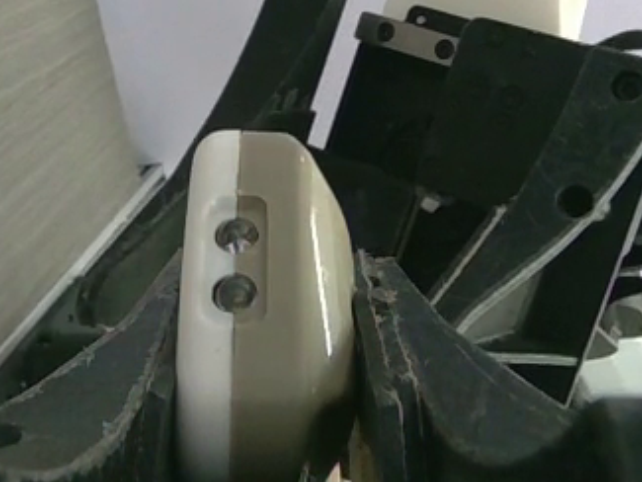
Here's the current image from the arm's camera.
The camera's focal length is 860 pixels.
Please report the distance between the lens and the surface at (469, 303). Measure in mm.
Around 186mm.
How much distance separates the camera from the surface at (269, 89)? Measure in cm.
It's about 23.7cm away.
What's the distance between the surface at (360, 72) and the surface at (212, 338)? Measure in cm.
It's about 18.0cm.
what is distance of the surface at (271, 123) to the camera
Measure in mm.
It's 236mm away.
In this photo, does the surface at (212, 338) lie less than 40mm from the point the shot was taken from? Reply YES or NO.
NO
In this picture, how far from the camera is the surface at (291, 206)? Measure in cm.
10.7cm or so.
